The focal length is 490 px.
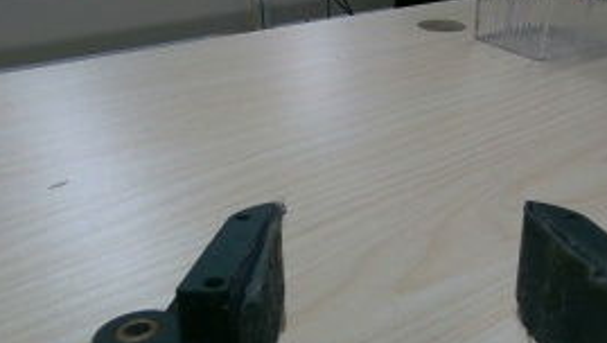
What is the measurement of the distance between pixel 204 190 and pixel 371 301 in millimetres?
108

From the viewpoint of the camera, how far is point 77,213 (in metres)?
0.234

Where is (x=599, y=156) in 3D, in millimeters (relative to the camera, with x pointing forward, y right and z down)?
(256, 165, -9)

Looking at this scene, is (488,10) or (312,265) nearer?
(312,265)

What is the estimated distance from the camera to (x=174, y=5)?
5.287ft

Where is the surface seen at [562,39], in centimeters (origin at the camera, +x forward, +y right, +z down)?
(38.3, 21.2, -10.8)

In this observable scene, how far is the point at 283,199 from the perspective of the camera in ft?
0.772

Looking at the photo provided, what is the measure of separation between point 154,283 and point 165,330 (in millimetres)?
129

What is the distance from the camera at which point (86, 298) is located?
0.608 feet

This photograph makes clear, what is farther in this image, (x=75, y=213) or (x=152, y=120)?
(x=152, y=120)

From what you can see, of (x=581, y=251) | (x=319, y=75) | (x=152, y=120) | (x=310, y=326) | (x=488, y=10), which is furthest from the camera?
(x=488, y=10)

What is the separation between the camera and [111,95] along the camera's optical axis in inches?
13.89

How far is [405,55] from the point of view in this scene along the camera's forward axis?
41.4cm

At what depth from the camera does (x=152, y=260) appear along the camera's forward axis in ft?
0.663

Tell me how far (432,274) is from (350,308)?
0.036 metres

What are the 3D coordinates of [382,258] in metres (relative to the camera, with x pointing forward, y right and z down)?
(0.194, 0.032, 0.035)

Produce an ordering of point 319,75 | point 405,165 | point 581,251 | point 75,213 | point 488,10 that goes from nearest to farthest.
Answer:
point 581,251
point 75,213
point 405,165
point 319,75
point 488,10

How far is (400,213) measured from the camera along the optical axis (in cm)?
22.1

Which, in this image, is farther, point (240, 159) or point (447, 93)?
point (447, 93)

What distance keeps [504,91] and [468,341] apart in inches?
9.25

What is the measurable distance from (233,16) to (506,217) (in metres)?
1.625

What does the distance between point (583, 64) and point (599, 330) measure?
0.386 metres

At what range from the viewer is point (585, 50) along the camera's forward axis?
1.306 ft
